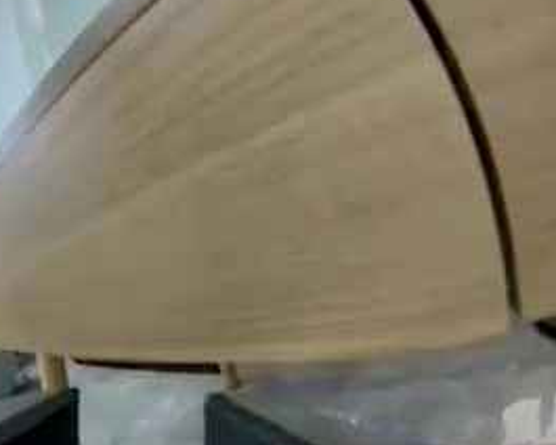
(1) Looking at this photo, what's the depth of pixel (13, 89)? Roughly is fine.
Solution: Estimated at 4 feet.
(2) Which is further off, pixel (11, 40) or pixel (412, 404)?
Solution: Pixel (11, 40) is the more distant one.
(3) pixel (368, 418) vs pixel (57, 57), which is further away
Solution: Farther: pixel (57, 57)
